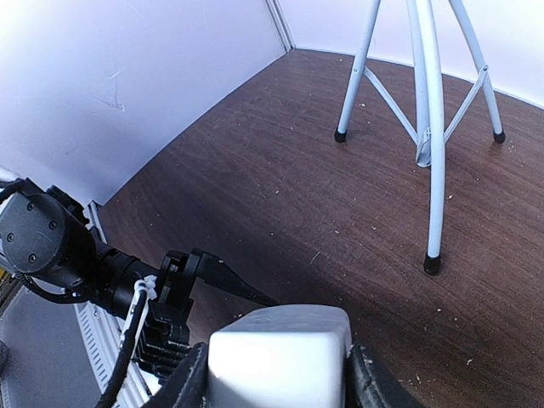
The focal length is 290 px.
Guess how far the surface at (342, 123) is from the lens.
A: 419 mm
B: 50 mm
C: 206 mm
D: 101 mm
A
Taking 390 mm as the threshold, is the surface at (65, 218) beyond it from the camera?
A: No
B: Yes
A
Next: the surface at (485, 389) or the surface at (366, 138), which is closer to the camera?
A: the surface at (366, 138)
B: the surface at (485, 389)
B
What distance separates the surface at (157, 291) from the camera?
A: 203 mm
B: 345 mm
A
